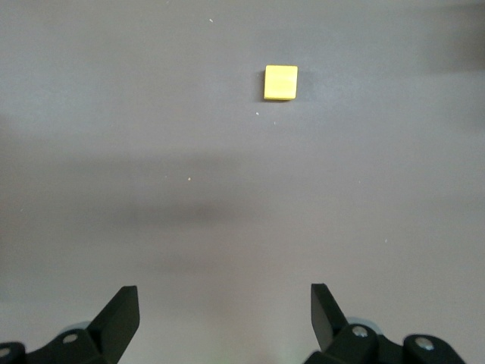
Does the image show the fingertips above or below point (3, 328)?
Above
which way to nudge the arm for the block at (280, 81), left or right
Right
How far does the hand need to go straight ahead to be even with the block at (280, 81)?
Around 32.2 centimetres
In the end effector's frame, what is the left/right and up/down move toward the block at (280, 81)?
7.1 centimetres right, 18.4 centimetres up
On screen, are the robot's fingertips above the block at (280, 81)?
No
